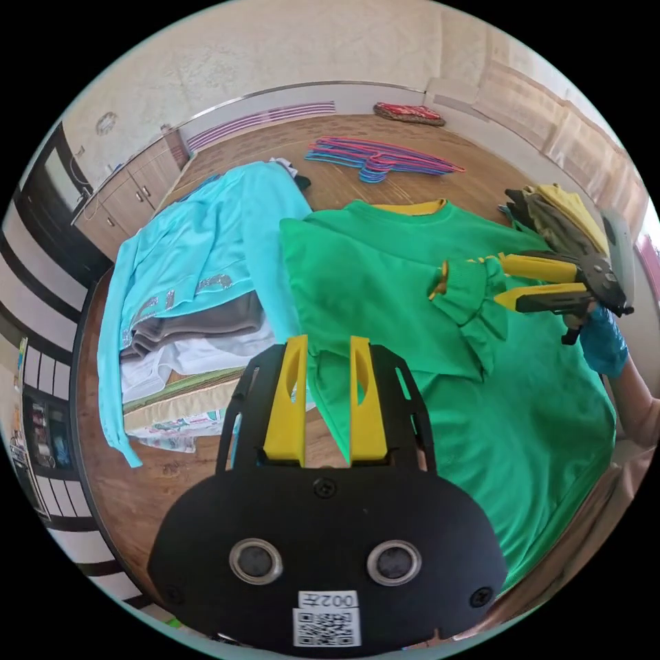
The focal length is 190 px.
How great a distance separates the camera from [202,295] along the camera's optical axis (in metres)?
0.295

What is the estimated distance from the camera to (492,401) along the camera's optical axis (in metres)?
0.214

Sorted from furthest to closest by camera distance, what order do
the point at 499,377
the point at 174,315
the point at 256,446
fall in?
the point at 174,315 → the point at 499,377 → the point at 256,446

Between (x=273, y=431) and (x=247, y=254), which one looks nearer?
(x=273, y=431)

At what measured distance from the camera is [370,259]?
30.5 centimetres

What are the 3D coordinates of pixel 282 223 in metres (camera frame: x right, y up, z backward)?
(-0.086, 0.188, -0.286)

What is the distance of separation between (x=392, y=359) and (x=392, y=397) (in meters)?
0.025

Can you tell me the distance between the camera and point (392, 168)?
0.480 m

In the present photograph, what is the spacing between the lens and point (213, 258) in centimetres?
33.4

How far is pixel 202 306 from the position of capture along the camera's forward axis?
0.284m

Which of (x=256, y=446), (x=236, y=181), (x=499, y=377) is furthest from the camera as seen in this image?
(x=236, y=181)

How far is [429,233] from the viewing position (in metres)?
0.350

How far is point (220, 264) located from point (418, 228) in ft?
1.351

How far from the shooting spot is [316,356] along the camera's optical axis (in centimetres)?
23.3

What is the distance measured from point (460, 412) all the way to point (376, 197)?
1.670ft

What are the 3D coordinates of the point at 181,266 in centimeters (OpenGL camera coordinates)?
(-31.0, 14.1, -30.5)

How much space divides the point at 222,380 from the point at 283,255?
0.217m

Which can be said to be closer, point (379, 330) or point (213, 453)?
point (379, 330)

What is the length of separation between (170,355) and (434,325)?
0.431m

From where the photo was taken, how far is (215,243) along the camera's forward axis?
1.157ft

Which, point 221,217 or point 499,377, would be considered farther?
point 221,217

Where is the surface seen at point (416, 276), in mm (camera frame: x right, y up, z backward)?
(140, 101, -305)

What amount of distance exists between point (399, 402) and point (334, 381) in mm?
154
